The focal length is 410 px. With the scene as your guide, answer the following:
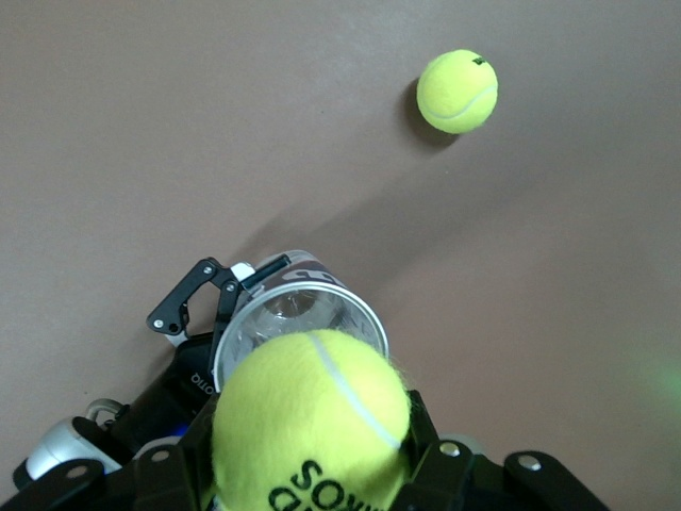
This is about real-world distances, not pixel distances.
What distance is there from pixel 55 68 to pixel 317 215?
0.239m

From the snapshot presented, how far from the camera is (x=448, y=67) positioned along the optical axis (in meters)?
0.335

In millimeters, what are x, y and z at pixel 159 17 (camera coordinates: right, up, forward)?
(-150, 195, 332)

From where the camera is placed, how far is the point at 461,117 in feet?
1.128

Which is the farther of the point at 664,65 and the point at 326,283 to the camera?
the point at 664,65

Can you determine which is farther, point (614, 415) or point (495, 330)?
point (614, 415)

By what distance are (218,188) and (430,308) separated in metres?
0.234

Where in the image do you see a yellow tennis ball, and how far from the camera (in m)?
(311, 426), 0.113 m

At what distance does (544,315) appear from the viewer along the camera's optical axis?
0.449 meters

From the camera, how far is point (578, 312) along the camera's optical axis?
0.458 meters

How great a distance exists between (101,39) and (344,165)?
0.723ft

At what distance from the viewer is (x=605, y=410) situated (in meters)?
0.487

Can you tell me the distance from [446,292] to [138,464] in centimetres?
35.2

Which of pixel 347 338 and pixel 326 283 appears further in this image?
pixel 326 283

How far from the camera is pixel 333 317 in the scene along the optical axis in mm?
252

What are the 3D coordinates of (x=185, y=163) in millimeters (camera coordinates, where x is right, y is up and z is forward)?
(-135, 80, 352)

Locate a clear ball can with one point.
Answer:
(298, 309)

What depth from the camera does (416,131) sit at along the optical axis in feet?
1.278

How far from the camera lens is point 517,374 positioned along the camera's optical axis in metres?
0.453
